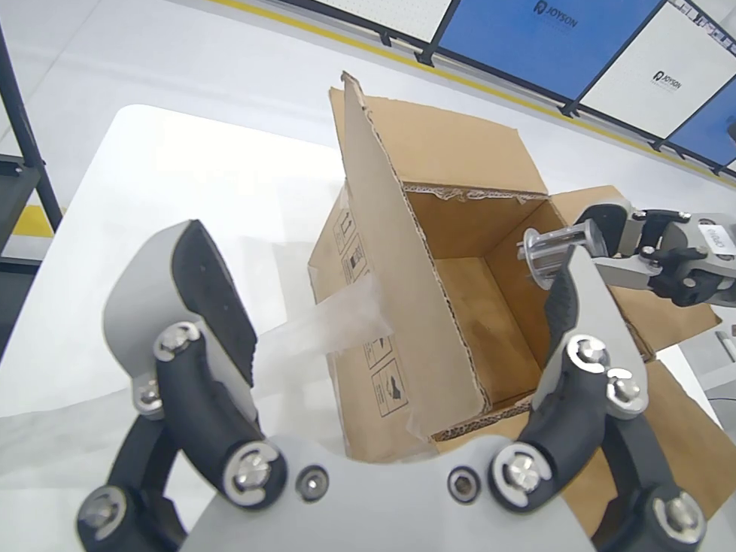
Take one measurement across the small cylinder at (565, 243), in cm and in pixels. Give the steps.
True size ≈ 6.1 cm
Endpoints: (527, 265), (596, 226)
Apparent size = √((596 - 527)² + (265 - 226)²) = 79 px
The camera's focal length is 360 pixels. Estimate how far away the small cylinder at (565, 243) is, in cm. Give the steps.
Depth = focal length × true size / apparent size = 360 × 6.1 / 79 = 27.8 cm
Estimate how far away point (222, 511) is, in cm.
5.6
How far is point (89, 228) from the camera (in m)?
0.374
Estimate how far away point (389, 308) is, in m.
0.238
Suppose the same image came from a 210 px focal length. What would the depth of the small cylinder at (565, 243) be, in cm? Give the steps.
Depth = focal length × true size / apparent size = 210 × 6.1 / 79 = 16.2 cm
